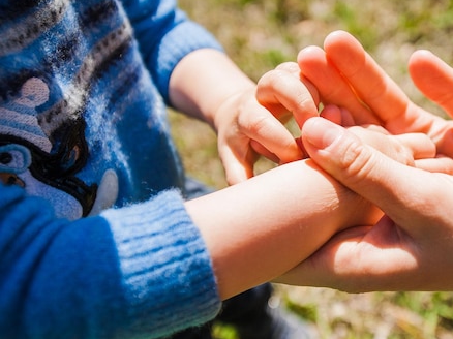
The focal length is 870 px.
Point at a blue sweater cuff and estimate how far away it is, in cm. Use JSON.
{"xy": [162, 267], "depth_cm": 41.6}
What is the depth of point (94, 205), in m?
0.474
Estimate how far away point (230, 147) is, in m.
0.540
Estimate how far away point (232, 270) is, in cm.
43.4
